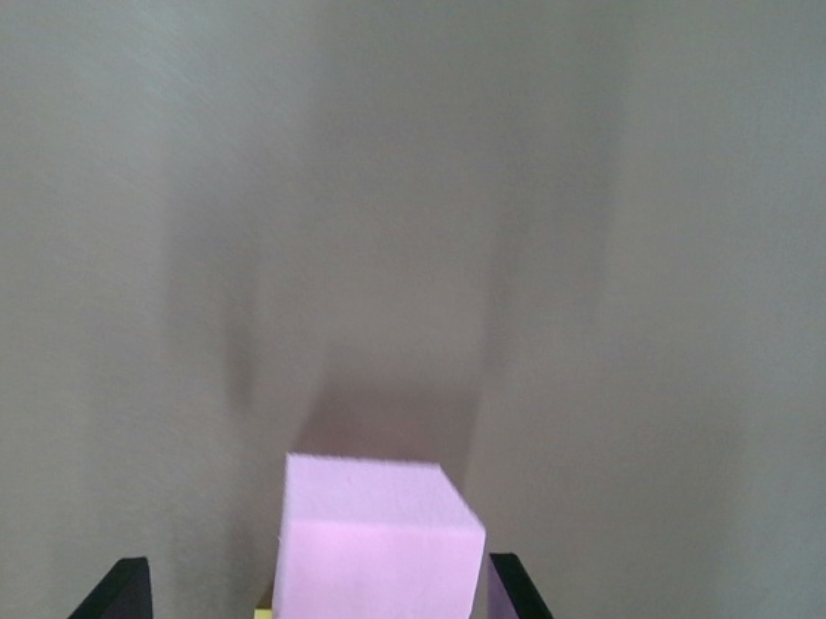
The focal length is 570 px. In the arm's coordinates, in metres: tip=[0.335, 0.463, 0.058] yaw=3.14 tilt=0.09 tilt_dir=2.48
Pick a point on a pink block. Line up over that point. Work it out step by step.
Pink block: at (380, 550)
Going straight down, the gripper lands at: (319, 564)
Error right in the picture: about 0.017 m
Error up in the picture: about 0.005 m
Picture right, in the arm's axes = (cos(yaw), sin(yaw)) = (cos(3.14), sin(3.14)) = (-1.000, 0.002)
Picture up, in the arm's axes = (-sin(yaw), cos(yaw)) = (-0.002, -1.000)
Move = error right * picture right + error up * picture up = 0.017 * (-1.000, 0.002) + 0.005 * (-0.002, -1.000) = (-0.017, -0.005) m
Target = tip + move = (0.335, 0.463) + (-0.017, -0.005) = (0.318, 0.458) m
Distance to move = sqrt((-0.017)^2 + (-0.005)^2) = 0.018 m
Lined up already (within 0.02 m)? 0.018 < 0.02, so yes
